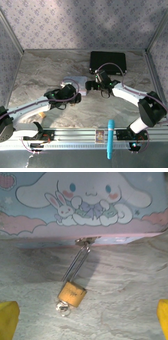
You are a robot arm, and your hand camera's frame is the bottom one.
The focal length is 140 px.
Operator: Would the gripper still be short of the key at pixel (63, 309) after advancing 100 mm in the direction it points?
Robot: No.
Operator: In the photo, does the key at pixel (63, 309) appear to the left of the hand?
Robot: Yes.
